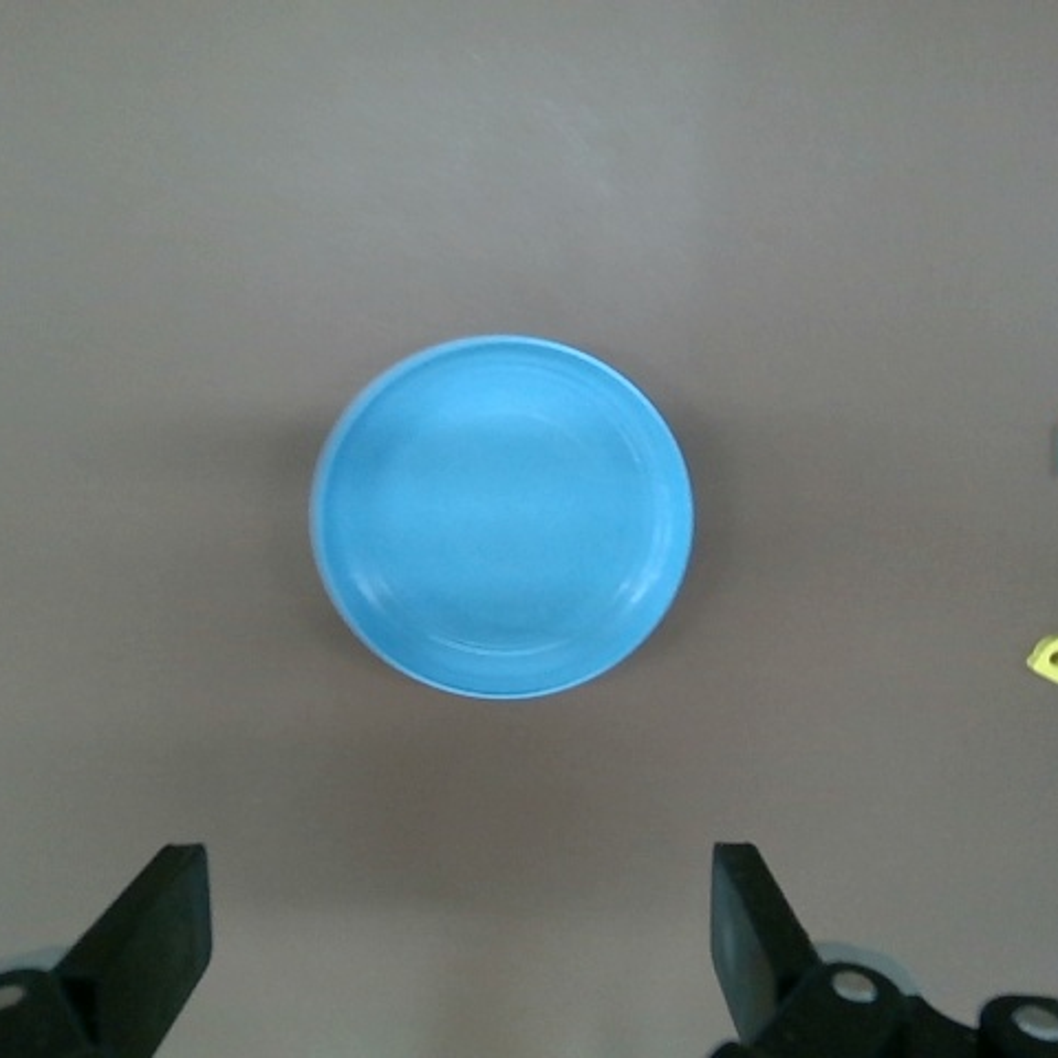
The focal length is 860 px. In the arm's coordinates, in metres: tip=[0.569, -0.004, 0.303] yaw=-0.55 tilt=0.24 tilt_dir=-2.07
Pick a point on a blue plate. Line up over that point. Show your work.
Blue plate: at (501, 512)
Spot straight below the gripper: (487, 469)
Offset right in the image ≈ 0.006 m
Offset up in the image ≈ -0.023 m
Image right, in the arm's axes = (cos(yaw), sin(yaw)) = (cos(-0.55), sin(-0.55)) = (0.853, -0.523)
Image up, in the arm's axes = (-sin(yaw), cos(yaw)) = (0.523, 0.853)
Move = offset right × image right + offset up × image up = 0.006 × (0.853, -0.523) + (-0.023) × (0.523, 0.853) = (-0.007, -0.023) m
Target = tip + move = (0.569, -0.004) + (-0.007, -0.023) = (0.562, -0.027) m
Distance to move = √((-0.007)² + (-0.023)²) = 0.024 m
Lined up to begin with (within 0.02 m)? 0.024 ≥ 0.02, so no
